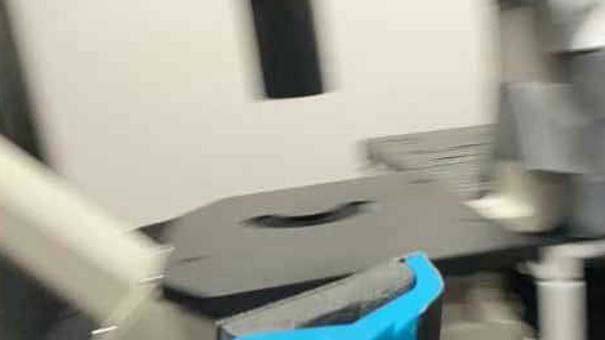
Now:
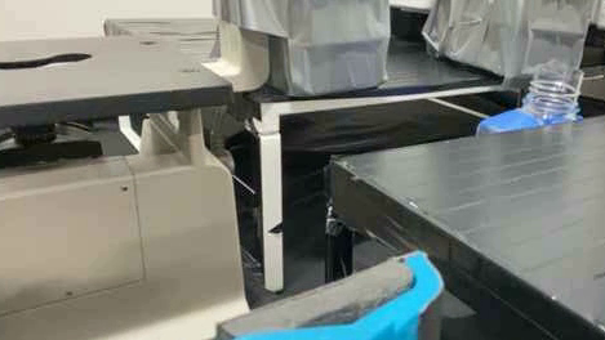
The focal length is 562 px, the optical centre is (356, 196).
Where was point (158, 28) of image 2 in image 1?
[408, 147]
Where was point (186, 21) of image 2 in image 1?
[432, 134]
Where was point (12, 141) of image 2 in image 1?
hidden
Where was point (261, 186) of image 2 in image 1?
out of view
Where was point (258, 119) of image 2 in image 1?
[545, 264]
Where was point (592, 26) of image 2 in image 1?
out of view
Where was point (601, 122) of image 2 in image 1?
out of view
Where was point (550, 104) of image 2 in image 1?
out of view
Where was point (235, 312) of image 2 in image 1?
out of view
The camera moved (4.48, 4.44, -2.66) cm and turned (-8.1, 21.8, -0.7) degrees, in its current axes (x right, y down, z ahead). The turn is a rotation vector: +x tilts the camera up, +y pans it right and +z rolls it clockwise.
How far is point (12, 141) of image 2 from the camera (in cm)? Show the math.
In image 1: hidden, so can't triangulate
Depth by eye ≈ 34.7 cm
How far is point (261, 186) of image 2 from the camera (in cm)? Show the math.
In image 1: out of view, so can't triangulate
Depth by eye ≈ 39.9 cm
